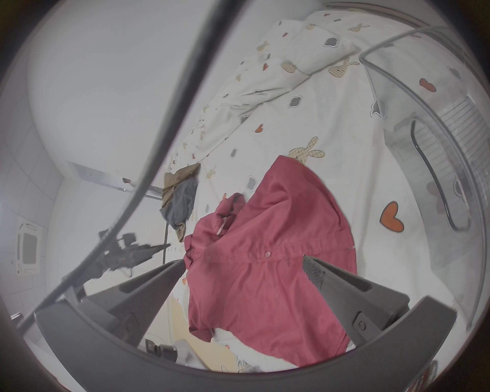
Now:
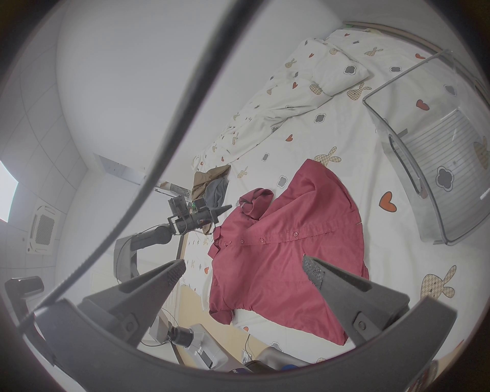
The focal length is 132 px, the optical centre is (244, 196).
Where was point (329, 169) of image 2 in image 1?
[309, 167]
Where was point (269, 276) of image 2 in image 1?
[241, 299]
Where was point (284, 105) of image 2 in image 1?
[252, 90]
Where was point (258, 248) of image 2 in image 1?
[227, 267]
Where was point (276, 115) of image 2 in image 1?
[244, 102]
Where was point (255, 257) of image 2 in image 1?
[227, 274]
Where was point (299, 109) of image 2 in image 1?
[270, 93]
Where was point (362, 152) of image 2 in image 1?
[353, 143]
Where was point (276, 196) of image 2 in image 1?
[245, 203]
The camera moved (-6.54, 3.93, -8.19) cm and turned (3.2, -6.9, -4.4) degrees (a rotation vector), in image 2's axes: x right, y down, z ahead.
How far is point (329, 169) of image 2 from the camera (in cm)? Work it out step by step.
In image 1: (309, 167)
Lens distortion: too large to triangulate
Depth by eye ~ 31.0 cm
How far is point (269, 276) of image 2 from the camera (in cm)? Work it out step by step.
In image 1: (241, 299)
Lens distortion: too large to triangulate
Depth by eye ~ 34.7 cm
